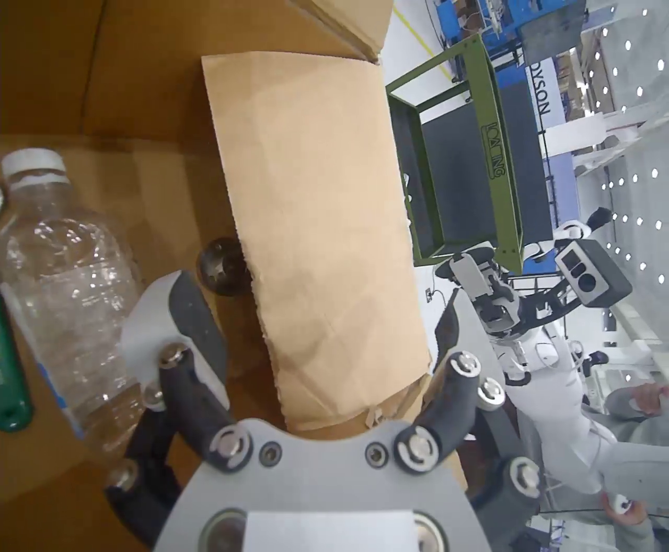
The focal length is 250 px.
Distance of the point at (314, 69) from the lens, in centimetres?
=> about 15.8 centimetres
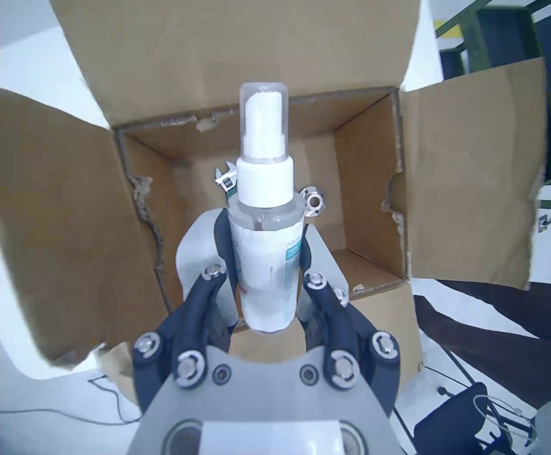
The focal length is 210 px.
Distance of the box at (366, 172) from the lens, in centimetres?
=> about 30.5 centimetres
